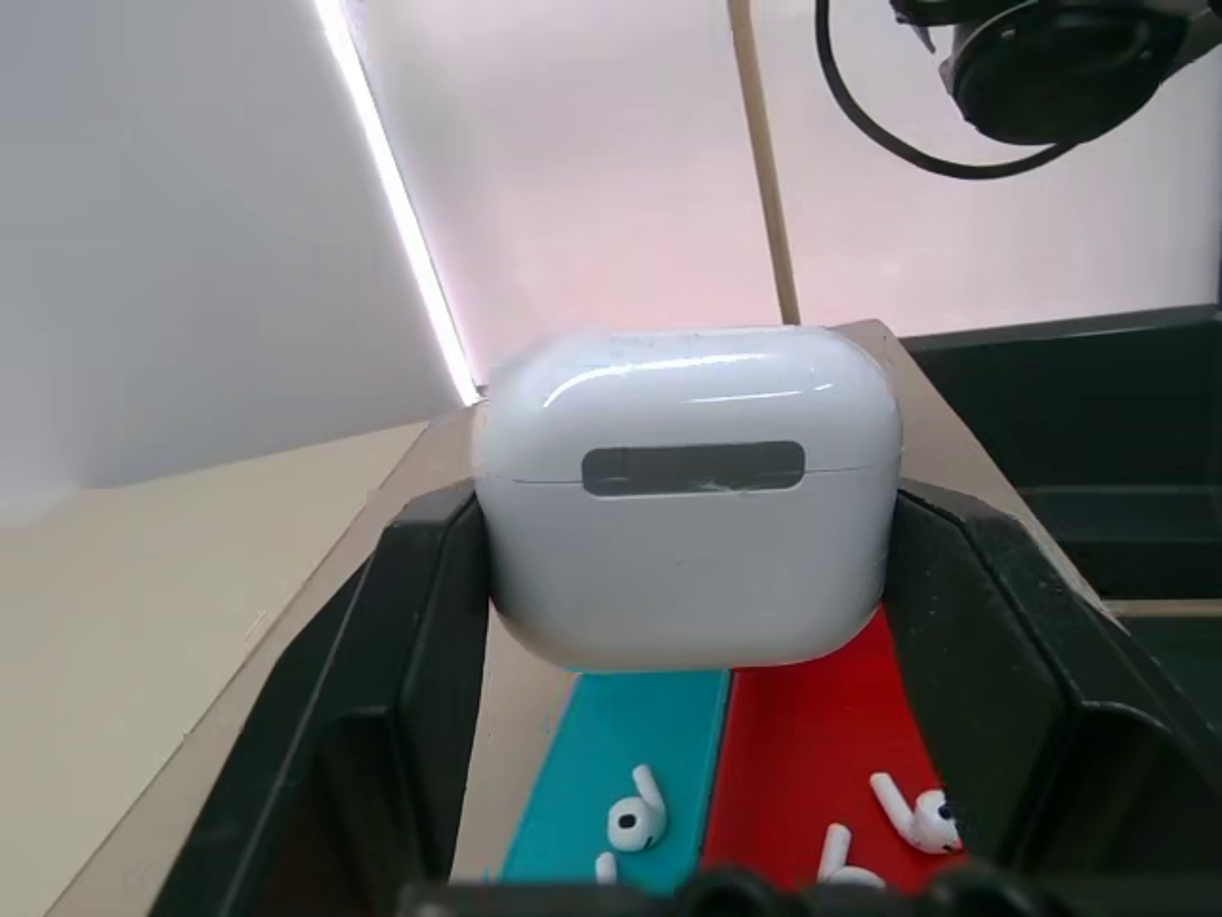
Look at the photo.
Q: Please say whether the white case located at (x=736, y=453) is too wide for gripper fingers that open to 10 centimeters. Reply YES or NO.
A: NO.
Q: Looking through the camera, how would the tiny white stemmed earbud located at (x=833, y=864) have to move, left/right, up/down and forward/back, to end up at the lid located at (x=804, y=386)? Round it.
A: 4 centimeters to the left; 11 centimeters up; 12 centimeters back.
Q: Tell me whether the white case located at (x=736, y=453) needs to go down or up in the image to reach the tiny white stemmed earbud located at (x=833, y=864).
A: Down.
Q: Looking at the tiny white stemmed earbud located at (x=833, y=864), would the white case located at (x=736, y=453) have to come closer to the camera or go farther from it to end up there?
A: Farther.
